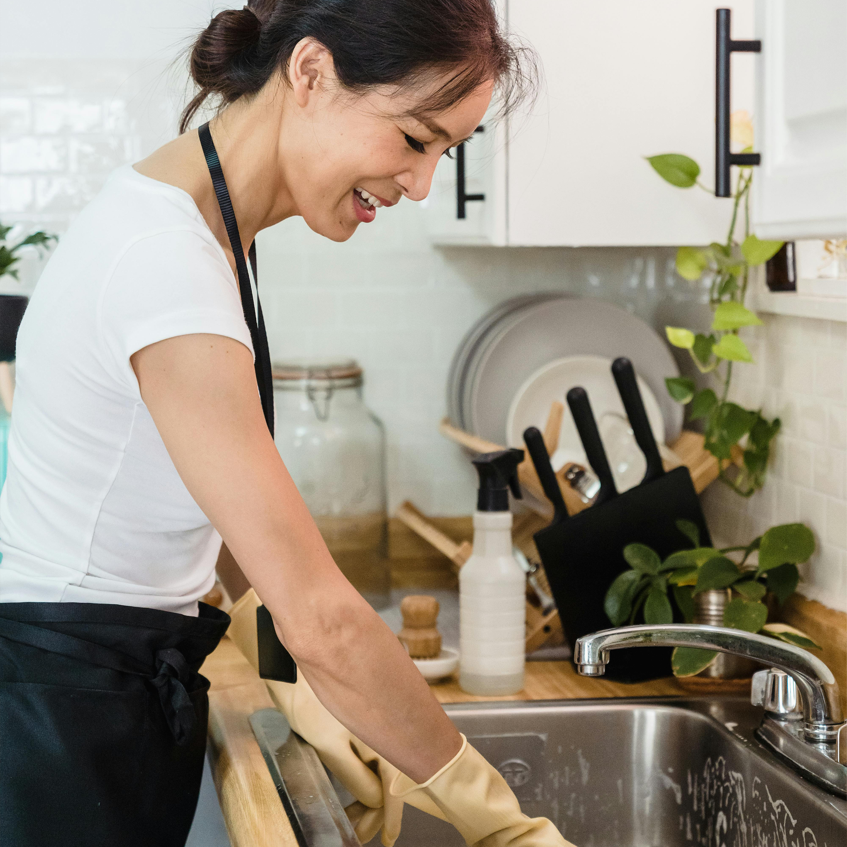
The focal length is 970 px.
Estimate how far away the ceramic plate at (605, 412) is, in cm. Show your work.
Endpoints: (533, 372), (664, 443)
Physical size ≈ 24.6 cm
Size in pixels = √((664 - 533)² + (443 - 372)²) = 149 px
Distance = focal length · physical size / size in pixels = 970 · 24.6 / 149 = 160.1 cm
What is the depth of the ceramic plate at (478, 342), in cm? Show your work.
Endpoints: (558, 292), (455, 424)
Physical size ≈ 29.6 cm
Size in pixels = √((558 - 455)² + (424 - 292)²) = 167 px
Distance = focal length · physical size / size in pixels = 970 · 29.6 / 167 = 171.9 cm
